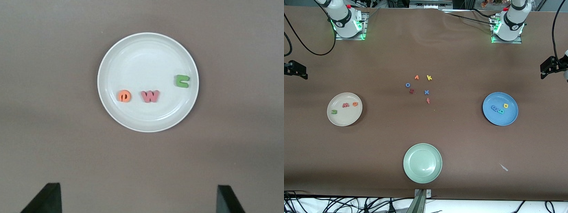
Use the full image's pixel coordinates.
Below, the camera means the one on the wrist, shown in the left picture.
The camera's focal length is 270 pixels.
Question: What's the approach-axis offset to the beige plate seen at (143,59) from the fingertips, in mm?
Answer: 376 mm

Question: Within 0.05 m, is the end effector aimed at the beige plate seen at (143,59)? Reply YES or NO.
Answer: NO

